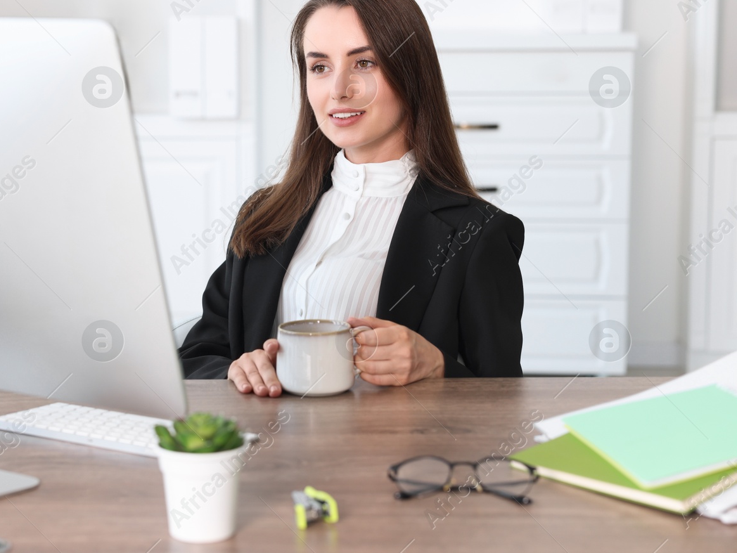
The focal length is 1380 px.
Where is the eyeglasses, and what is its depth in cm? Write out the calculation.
Location: (478, 479)
Edges: (388, 475), (538, 479)
Size in the image = √((538 - 388)² + (479 - 475)²) = 150 px
Physical size ≈ 14.1 cm
Depth = focal length × physical size / size in the image = 1380 × 14.1 / 150 = 129.7 cm
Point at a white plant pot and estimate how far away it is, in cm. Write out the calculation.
Location: (202, 493)
Edges: (198, 543), (205, 454)
Size in the image = √((205 - 198)² + (543 - 454)²) = 89 px
Physical size ≈ 7.6 cm
Depth = focal length × physical size / size in the image = 1380 × 7.6 / 89 = 117.8 cm
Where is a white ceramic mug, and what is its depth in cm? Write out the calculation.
Location: (316, 356)
Edges: (275, 363), (355, 349)
Size in the image = √((355 - 275)² + (363 - 349)²) = 81 px
Physical size ≈ 9.1 cm
Depth = focal length × physical size / size in the image = 1380 × 9.1 / 81 = 155.0 cm
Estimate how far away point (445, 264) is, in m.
1.907
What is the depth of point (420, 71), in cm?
200.8
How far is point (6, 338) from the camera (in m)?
1.312
